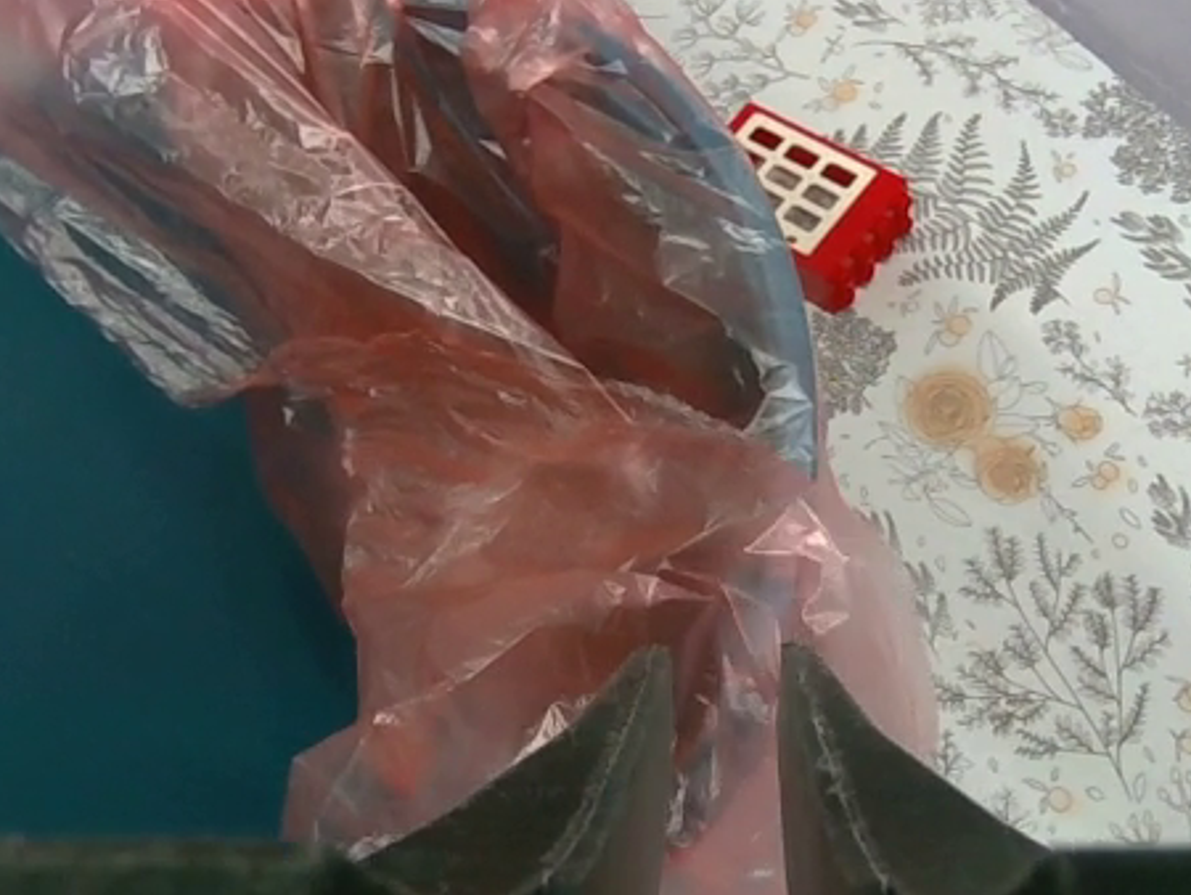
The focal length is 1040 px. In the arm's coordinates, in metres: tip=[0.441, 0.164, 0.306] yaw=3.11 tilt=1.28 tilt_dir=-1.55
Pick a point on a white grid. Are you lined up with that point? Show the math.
White grid: pixel (813, 181)
Going straight down, the gripper lands at: (726, 672)
Gap right in the image ≈ -0.006 m (measured in the arm's xy plane; from this camera angle, the point appears right of the landing spot)
Gap up in the image ≈ 0.304 m
Image right, in the arm's axes = (cos(yaw), sin(yaw)) = (cos(3.11), sin(3.11)) = (-1.000, 0.032)
Image up, in the arm's axes = (-sin(yaw), cos(yaw)) = (-0.032, -1.000)
Move = gap right × image right + gap up × image up = -0.006 × (-1.000, 0.032) + 0.304 × (-0.032, -1.000) = (-0.004, -0.304) m
Goal = tip + move = (0.441, 0.164) + (-0.004, -0.304) = (0.437, -0.140) m
Distance to move = √((-0.004)² + (-0.304)²) = 0.304 m
Lined up (within 0.02 m)? 0.304 ≥ 0.02, so no
